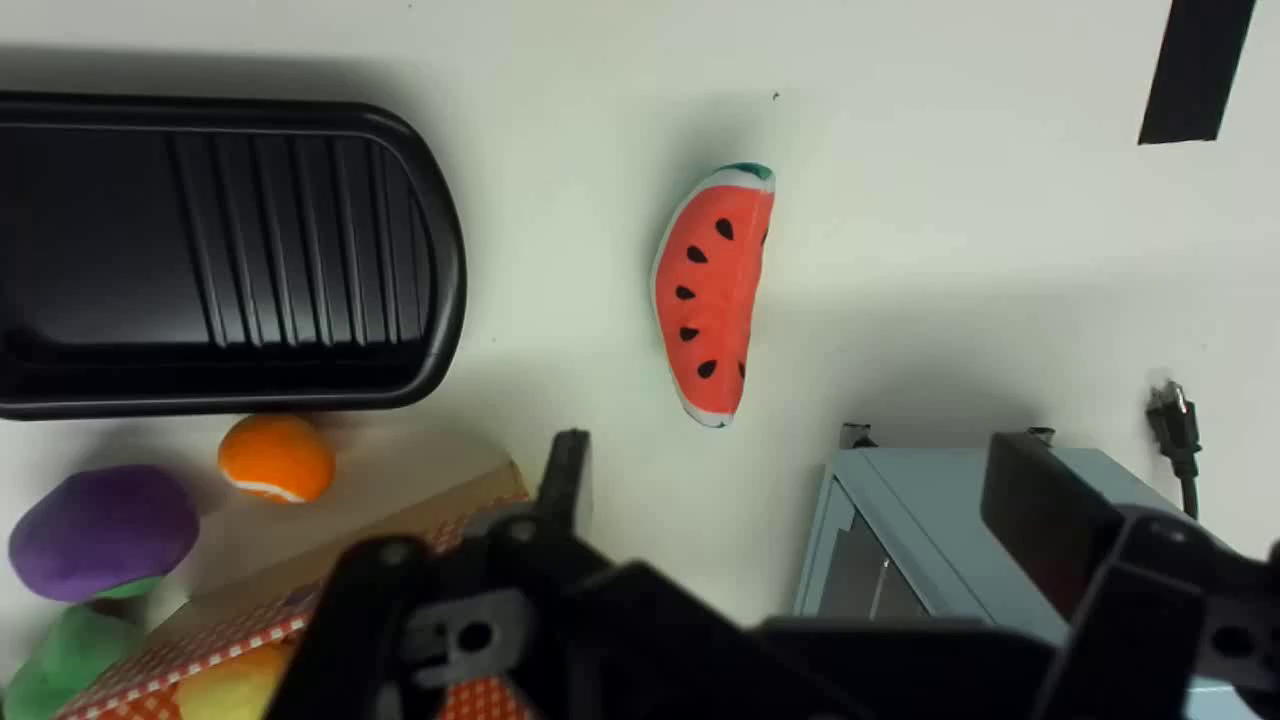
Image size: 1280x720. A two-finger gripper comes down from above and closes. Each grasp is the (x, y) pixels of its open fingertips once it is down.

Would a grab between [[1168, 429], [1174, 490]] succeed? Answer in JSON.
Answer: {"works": false, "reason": "too_narrow"}

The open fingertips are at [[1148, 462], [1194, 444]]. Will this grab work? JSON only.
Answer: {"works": true}

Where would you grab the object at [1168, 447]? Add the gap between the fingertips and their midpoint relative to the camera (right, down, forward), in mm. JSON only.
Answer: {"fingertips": [[1132, 460], [1207, 443]], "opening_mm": 58, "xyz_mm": [374, 64, 521]}

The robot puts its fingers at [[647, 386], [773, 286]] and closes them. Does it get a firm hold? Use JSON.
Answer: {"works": true}

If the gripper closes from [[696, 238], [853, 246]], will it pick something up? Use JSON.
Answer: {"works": false, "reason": "finger_hits_object"}

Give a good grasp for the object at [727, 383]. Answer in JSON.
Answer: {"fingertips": [[631, 285], [764, 286]]}

